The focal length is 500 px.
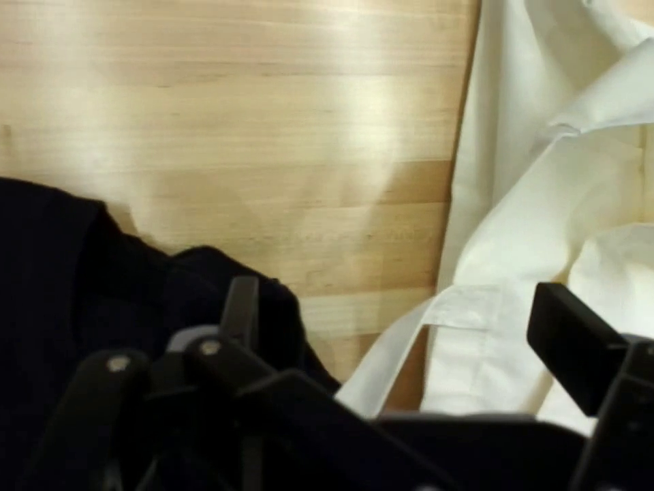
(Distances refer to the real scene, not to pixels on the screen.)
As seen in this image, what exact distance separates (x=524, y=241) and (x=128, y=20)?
24.0cm

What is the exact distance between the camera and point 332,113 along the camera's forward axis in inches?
11.64

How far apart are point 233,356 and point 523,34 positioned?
11.95 inches

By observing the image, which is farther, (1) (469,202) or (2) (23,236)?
(1) (469,202)

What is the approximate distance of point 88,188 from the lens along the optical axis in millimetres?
266

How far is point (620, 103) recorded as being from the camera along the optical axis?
23.9cm

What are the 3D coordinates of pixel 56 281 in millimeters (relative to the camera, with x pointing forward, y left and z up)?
(210, 116, -16)

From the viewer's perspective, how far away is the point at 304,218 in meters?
0.295

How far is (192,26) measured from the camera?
0.273m

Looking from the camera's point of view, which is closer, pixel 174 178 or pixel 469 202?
pixel 174 178

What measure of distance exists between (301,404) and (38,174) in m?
0.235

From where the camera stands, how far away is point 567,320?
5.61 inches

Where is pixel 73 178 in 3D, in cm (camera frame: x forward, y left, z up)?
(26.4, 13.7, 3.6)

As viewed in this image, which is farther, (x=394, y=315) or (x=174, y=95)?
(x=394, y=315)

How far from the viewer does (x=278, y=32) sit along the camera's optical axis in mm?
285

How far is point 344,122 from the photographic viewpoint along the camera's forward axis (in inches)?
11.72

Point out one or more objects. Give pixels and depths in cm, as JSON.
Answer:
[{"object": "cream cloth bag", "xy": [496, 354], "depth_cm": 26.1}]

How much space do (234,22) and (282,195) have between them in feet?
0.329
